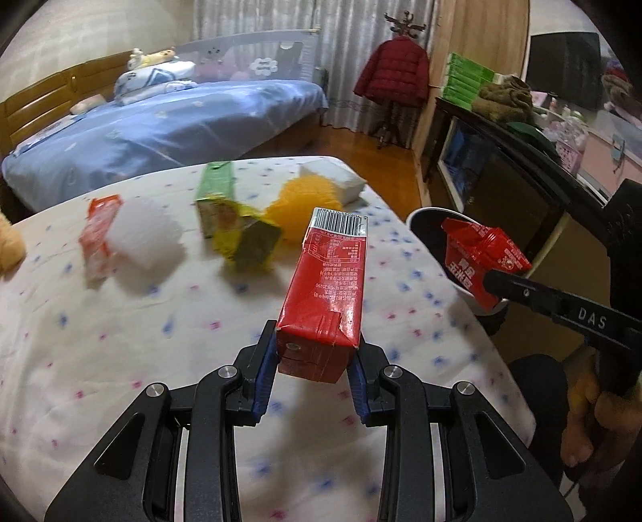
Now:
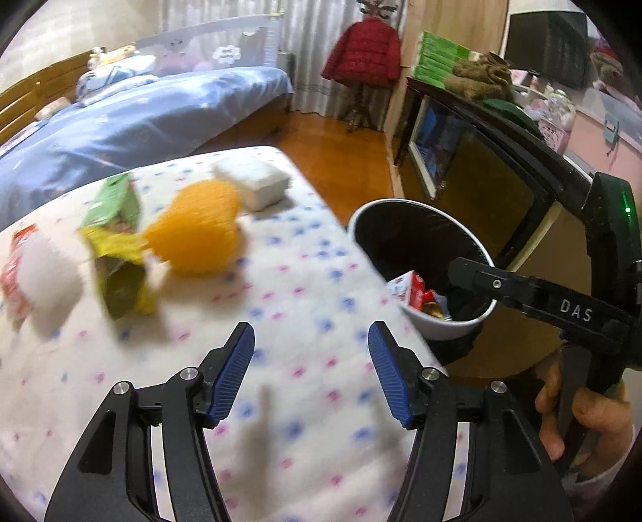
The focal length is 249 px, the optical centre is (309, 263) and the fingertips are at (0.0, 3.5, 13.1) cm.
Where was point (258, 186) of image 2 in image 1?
[345, 186]
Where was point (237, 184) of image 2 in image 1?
[329, 182]
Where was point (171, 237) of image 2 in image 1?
[298, 212]
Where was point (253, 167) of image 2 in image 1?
[337, 171]
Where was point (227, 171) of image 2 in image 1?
[315, 172]
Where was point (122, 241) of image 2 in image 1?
[254, 210]
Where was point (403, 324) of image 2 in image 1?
[454, 292]
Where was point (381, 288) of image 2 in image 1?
[438, 267]
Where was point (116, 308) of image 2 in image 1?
[244, 262]
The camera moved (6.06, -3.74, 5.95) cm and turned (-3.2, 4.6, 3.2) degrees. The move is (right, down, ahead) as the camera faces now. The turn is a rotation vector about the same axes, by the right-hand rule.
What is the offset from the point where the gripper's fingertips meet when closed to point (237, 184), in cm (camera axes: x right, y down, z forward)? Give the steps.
In image 1: (329, 182)
Lens distortion: too large to triangulate
Depth by eye ≈ 22.4 cm
Right of the camera ≈ -6.9 cm
Down from the camera ≈ -7.7 cm
From the fingertips = (right, down, depth) - fingertips = (-6.9, -7.7, 22.4) - (0.0, 3.5, 13.1) = (-6.9, -11.2, 9.3) cm
Would closing now pinch that exact spot? no
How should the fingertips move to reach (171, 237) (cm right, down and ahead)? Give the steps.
In image 1: (298, 212)
Lens distortion: too large to triangulate
Depth by eye ≈ 14.2 cm
Right of the camera ≈ -8.9 cm
Down from the camera ≈ -1.7 cm
From the fingertips = (right, down, depth) - fingertips = (-8.9, -1.7, 14.2) - (0.0, 3.5, 13.1) = (-8.9, -5.2, 1.1) cm
Would closing now pinch that exact spot? no
